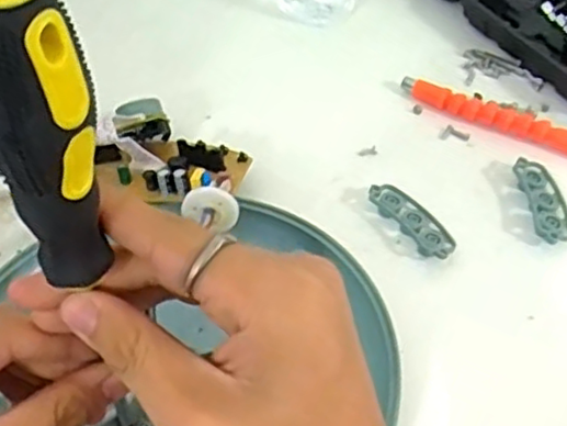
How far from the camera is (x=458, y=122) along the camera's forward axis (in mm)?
511

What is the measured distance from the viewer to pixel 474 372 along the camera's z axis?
1.266 ft

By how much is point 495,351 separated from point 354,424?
0.197m

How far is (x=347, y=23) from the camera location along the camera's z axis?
0.606 m

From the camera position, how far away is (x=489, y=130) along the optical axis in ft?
1.644

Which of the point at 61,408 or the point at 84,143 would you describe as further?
the point at 61,408

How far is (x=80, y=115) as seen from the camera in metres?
0.181

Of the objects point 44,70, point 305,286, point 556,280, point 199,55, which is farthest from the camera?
point 199,55

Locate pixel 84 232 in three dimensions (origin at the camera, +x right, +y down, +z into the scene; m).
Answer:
(-0.058, 0.006, 0.212)

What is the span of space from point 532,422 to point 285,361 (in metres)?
0.211

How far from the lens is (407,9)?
2.006 ft

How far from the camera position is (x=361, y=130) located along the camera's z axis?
0.516 m

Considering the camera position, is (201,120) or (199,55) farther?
(199,55)

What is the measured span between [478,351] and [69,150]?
0.922ft

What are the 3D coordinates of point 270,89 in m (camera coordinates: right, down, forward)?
(-0.010, -0.096, 0.557)

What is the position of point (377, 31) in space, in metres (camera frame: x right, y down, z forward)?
(0.079, -0.152, 0.596)

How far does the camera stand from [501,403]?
14.72 inches

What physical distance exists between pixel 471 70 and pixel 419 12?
8.8 cm

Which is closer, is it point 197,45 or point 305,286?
point 305,286

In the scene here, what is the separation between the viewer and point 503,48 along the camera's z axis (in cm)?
55.7

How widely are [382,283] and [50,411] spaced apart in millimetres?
214

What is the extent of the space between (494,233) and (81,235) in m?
0.304

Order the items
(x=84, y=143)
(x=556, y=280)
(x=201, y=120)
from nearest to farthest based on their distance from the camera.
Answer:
1. (x=84, y=143)
2. (x=556, y=280)
3. (x=201, y=120)
